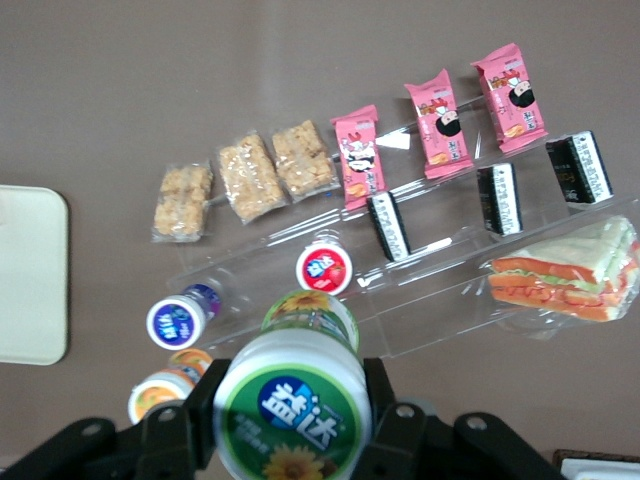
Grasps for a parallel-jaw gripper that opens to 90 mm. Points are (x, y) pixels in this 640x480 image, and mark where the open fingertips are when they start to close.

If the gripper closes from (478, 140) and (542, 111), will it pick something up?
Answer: Yes

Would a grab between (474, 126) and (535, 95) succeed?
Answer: Yes

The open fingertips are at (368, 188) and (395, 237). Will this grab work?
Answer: No

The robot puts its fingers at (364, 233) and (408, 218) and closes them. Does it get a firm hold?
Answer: Yes

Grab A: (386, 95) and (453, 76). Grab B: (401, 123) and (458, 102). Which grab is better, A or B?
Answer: B

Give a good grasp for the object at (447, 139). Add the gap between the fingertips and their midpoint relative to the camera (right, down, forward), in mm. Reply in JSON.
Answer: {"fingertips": [[400, 139], [469, 125]], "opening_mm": 89, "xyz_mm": [141, -139, 494]}

